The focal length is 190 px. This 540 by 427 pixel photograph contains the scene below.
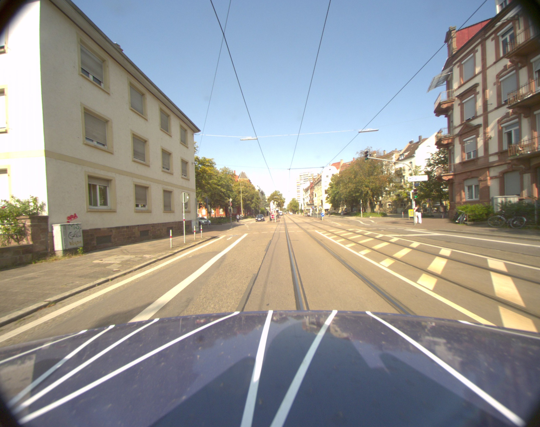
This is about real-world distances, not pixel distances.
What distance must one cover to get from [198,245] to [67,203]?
5.81 meters

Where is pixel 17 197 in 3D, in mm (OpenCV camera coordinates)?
(-9376, -662, 7008)

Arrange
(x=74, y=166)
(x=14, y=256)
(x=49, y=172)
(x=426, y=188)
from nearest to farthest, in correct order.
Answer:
1. (x=14, y=256)
2. (x=49, y=172)
3. (x=74, y=166)
4. (x=426, y=188)

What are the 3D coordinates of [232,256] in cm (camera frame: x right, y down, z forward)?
(-155, 164, 755)

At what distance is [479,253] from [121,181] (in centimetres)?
1597

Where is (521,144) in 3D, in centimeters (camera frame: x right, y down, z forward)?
(1808, -513, 1367)

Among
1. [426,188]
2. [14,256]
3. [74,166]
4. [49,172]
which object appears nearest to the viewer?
[14,256]

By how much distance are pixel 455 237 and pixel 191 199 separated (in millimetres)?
19242

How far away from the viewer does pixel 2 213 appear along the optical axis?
6.38m

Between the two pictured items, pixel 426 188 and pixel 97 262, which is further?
pixel 426 188

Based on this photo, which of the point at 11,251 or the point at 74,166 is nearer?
the point at 11,251

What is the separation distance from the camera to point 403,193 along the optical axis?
47.6 metres

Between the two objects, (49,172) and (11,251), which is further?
(49,172)

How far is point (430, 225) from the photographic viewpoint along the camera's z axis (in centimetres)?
1609

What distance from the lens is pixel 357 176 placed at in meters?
36.2

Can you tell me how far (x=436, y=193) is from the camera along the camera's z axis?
26.3 m

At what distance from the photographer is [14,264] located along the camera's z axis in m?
6.07

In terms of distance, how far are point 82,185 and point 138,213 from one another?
3.28 meters

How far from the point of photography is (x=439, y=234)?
37.9 feet

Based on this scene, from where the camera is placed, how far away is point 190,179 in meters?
18.0

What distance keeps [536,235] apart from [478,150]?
11.6m

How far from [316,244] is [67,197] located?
36.2 feet

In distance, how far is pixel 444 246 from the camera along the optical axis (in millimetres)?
7879
